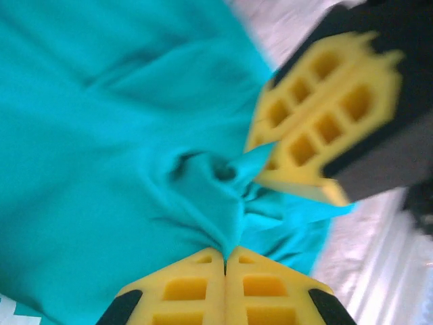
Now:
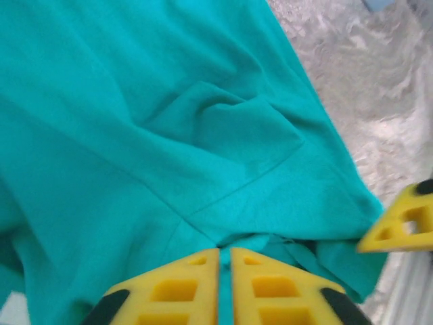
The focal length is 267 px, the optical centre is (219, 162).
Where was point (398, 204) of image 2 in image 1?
moved
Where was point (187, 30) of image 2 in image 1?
[129, 26]
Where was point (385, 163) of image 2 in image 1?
hidden
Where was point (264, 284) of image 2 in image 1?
on the gripper
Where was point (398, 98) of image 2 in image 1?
hidden
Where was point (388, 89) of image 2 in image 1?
hidden
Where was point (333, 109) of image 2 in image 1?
hidden
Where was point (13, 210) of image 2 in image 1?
out of view
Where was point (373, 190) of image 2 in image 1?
hidden
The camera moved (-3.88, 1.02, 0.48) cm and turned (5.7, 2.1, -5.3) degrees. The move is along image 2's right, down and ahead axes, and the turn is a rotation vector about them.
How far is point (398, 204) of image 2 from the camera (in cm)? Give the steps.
Same point in image 1: it moved, so can't triangulate
Depth ≈ 12.5 cm
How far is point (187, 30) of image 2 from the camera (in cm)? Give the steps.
Same point in image 1: (129, 26)
Lens distortion: small
Corrected for the turn = (129, 26) rotated by (-5.7, -2.1, 5.3) degrees = (134, 49)
Parallax in x = 134 − 187 = -53 px
Pixels from centre = 134 − 219 = -85 px
Depth = (focal length × move right − pixels from centre × move ahead) / parallax = (267 × (-3.88) − (-85) × 0.48) / (-53) = (-1035.96 − (-40.8)) / (-53) = -995.16 / (-53) = 18.8 cm
